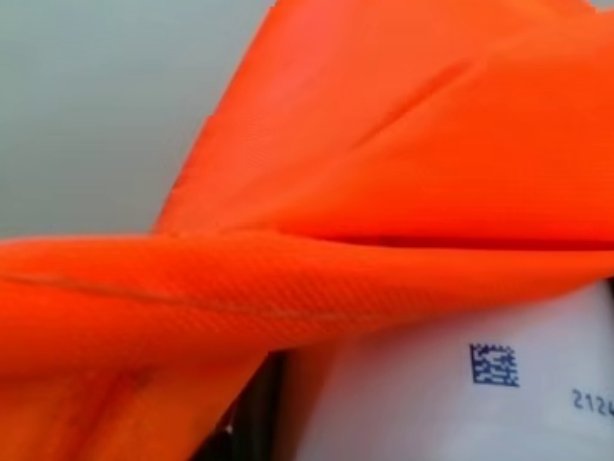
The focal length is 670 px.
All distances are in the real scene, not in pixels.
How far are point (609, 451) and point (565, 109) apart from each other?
36 mm

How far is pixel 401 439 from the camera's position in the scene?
61 millimetres

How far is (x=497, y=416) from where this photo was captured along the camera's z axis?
6.1 centimetres

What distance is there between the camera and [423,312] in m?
0.06

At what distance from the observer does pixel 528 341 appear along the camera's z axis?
0.07 metres

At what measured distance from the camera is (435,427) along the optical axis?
61 mm

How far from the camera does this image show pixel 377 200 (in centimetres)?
6.5

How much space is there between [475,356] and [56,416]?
3.8 centimetres

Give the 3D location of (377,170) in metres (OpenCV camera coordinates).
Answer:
(0.007, -0.006, 0.066)

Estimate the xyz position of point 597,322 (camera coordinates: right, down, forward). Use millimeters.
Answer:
(31, 10, 69)

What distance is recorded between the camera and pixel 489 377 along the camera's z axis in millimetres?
63

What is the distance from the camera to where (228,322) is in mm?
58

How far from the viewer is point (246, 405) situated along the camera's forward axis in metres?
0.07

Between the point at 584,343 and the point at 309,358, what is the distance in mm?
28

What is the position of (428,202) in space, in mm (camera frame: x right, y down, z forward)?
(12, -3, 65)

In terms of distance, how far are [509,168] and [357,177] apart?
1.6cm
